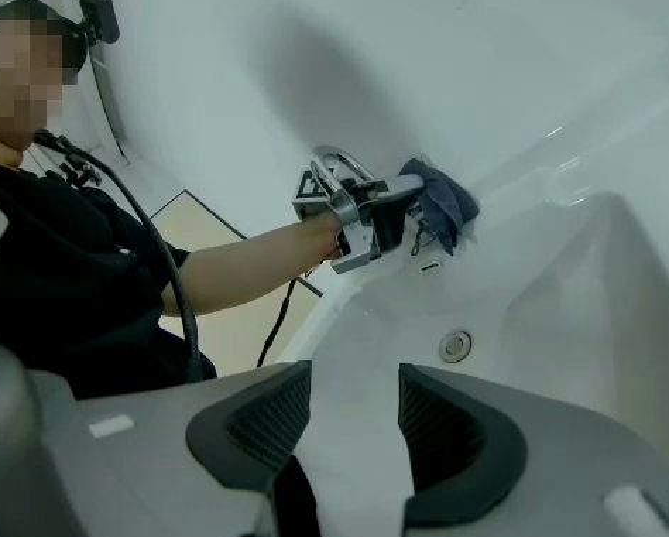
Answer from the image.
- What distance separates the drain from the camera? Roughly is fine. Answer in a sentence.
- Measured from the camera, the drain is 345 mm away.
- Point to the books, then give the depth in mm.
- I can't tell, because I don't see any books.
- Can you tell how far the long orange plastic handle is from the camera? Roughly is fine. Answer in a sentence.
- I don't see any long orange plastic handle in this image.
